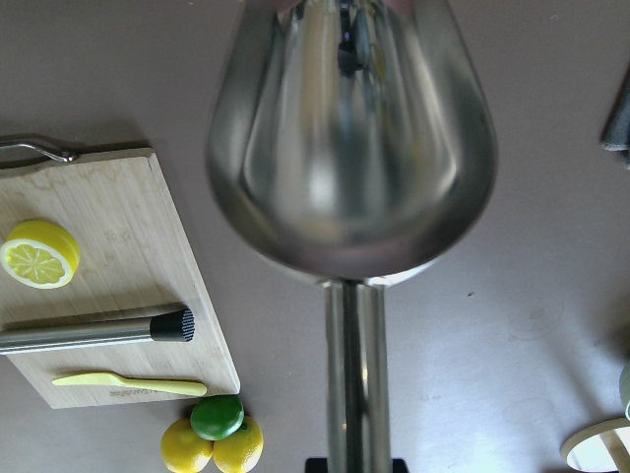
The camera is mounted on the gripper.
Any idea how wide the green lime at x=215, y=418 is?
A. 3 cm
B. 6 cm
B
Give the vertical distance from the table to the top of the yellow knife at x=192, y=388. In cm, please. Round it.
3 cm.
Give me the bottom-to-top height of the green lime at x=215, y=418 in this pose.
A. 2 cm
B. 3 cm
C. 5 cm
C
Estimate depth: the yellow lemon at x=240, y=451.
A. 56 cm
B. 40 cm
A
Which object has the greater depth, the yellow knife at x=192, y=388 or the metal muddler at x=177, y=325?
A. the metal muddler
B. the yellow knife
B
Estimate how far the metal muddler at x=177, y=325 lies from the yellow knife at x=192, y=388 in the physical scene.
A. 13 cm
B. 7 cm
A
